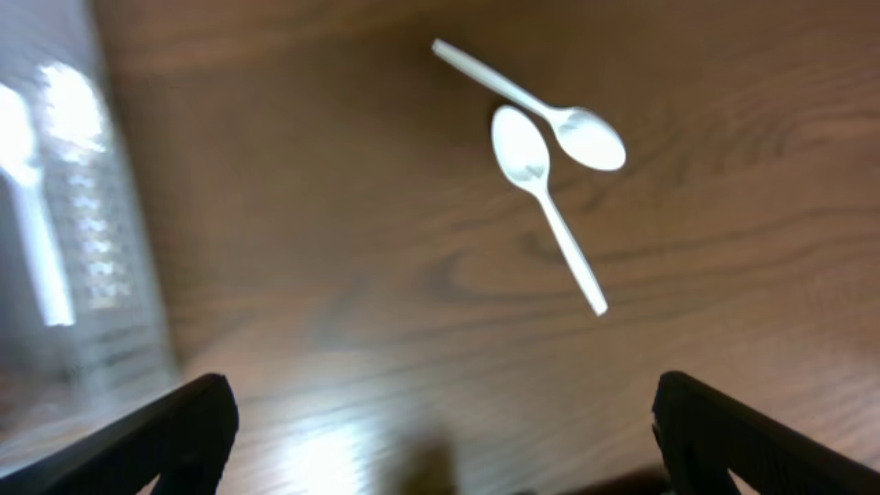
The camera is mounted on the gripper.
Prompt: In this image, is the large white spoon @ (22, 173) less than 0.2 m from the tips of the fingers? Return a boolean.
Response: false

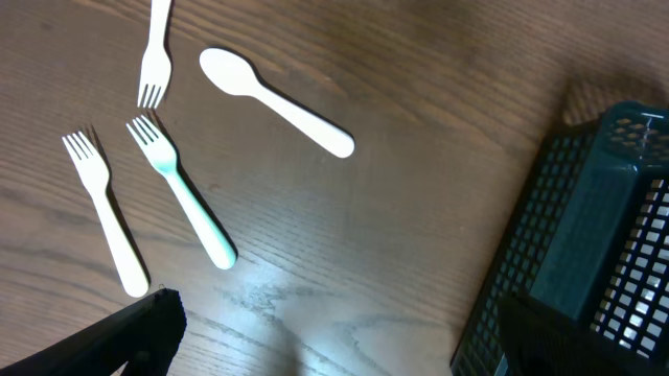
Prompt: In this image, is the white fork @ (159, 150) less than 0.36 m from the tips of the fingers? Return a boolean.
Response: true

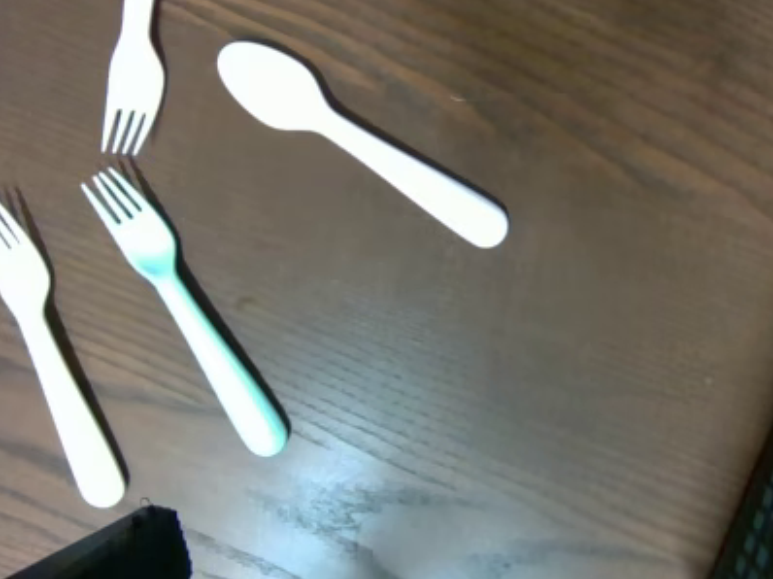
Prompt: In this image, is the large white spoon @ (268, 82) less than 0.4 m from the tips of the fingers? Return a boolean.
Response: true

